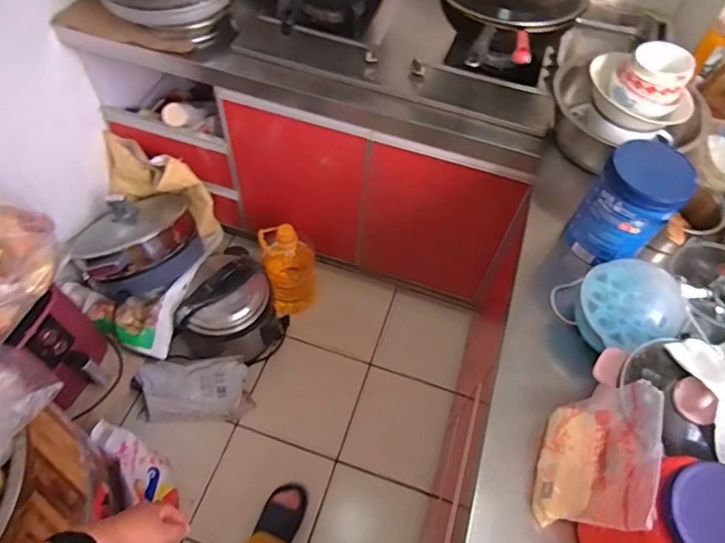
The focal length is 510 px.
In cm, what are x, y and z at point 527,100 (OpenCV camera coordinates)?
(34.5, -35.7, 107.0)

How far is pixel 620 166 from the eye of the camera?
2.454 ft

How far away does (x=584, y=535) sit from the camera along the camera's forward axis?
2.105 ft

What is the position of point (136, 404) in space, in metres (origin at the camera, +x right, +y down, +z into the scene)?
(-0.607, 0.357, 1.372)

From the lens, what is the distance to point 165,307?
1289mm

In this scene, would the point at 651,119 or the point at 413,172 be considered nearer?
the point at 651,119

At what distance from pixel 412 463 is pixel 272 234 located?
28.16 inches

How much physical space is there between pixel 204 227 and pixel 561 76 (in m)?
1.031

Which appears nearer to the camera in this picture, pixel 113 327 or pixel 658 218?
pixel 658 218

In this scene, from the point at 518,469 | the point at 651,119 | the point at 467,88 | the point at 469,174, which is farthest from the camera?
the point at 469,174

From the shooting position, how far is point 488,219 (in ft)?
4.945

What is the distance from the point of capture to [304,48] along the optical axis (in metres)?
1.174

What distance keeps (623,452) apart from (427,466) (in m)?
0.835

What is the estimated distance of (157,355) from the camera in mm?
1281

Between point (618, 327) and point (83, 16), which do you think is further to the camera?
point (83, 16)

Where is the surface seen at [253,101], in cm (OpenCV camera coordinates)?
(-25.2, -39.4, 118.4)

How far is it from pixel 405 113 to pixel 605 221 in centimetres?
65.6

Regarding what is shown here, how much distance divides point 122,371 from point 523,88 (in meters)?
1.140

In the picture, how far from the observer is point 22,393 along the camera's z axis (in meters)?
0.715

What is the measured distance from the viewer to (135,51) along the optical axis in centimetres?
134.5

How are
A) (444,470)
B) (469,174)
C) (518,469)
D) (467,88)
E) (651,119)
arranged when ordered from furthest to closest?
(469,174), (444,470), (467,88), (651,119), (518,469)

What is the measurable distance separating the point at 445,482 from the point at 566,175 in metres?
0.742

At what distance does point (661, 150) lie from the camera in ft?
2.479
